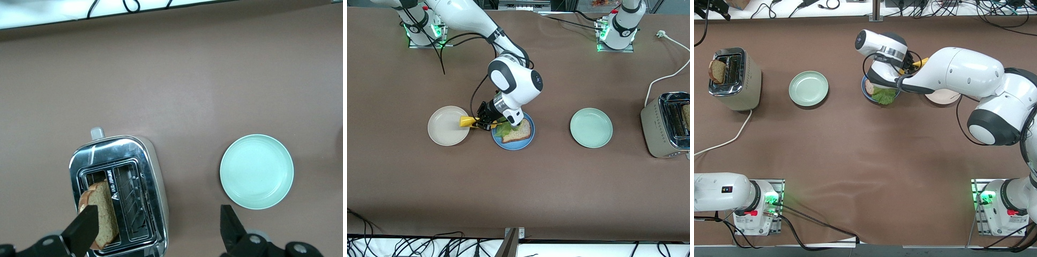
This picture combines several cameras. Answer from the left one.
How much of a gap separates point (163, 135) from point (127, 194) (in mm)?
208

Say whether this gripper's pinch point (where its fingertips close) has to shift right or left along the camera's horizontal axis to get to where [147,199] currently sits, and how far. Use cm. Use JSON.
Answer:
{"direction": "left", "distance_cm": 3.8}

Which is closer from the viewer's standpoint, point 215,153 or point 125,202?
point 125,202

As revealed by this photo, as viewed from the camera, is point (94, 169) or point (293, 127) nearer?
point (94, 169)

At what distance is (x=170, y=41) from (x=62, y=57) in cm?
30.2

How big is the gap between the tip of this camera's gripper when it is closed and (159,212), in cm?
23.5

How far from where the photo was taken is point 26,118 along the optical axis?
1.838 feet

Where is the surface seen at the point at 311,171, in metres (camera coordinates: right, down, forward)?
(0.382, 0.112, 0.571)

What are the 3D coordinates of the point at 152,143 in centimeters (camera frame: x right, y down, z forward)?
(-5.5, 3.4, 56.5)

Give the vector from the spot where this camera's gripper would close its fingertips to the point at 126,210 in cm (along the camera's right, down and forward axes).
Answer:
(-7.7, 8.6, 22.2)

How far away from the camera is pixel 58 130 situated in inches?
22.07

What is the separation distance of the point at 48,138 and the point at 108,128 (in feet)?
0.541

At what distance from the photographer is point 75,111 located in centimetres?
56.3

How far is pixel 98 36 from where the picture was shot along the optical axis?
1.877 ft

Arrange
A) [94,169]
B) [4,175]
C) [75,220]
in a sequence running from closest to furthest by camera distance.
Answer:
[75,220], [94,169], [4,175]

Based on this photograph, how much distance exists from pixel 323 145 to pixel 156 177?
0.482 meters

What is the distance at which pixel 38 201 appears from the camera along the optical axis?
55.3 cm

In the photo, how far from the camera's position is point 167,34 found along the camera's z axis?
22.67 inches

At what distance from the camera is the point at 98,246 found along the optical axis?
1.110ft

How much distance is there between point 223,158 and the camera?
1.788 feet

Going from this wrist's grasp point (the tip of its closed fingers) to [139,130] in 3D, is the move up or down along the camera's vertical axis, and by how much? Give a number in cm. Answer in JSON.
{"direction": "up", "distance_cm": 6.4}

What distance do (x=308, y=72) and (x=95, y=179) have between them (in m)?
0.615

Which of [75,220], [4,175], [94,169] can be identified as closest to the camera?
[75,220]

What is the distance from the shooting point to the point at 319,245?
564 millimetres

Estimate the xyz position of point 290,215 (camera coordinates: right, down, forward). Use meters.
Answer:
(0.324, 0.234, 0.565)

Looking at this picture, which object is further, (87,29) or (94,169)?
(87,29)

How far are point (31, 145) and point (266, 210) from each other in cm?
66.3
